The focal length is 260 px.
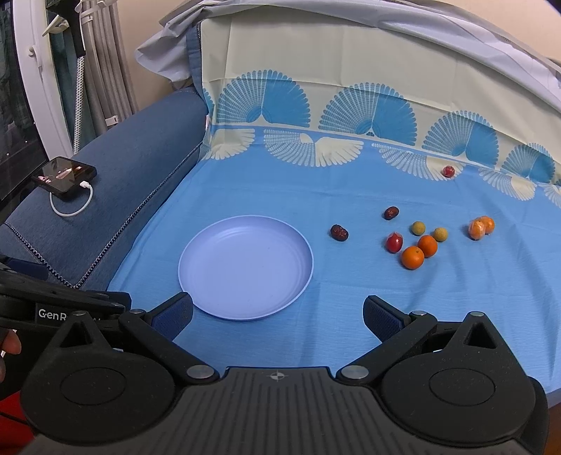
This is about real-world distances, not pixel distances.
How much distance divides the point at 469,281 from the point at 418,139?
45.2 centimetres

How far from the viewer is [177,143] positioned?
1.826ft

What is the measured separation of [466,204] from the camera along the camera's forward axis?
47.8cm

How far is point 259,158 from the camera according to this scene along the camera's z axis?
0.643 m

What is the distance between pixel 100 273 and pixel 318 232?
0.368 m

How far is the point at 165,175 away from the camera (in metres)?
0.524

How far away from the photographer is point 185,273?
0.367 meters

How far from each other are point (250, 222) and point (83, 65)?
761 mm

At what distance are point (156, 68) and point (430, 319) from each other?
2.913 ft

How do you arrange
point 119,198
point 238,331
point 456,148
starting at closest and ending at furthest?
point 238,331 → point 119,198 → point 456,148

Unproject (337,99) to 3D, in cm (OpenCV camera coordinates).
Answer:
(15.5, -35.7, 61.7)

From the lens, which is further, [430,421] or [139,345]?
[139,345]

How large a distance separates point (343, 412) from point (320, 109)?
712 mm

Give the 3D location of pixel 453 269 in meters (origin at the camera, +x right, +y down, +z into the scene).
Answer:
(0.288, 0.058, 0.362)

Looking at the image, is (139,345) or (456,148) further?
(456,148)

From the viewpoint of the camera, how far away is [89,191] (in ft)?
1.083

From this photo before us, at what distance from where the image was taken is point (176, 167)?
0.564 m

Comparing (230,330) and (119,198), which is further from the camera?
(119,198)

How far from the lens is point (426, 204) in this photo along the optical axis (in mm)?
485

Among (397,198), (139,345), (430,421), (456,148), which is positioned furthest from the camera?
(456,148)

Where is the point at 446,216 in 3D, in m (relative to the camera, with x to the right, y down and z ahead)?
(0.342, -0.037, 0.457)

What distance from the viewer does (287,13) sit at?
503mm

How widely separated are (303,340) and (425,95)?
67.0 cm
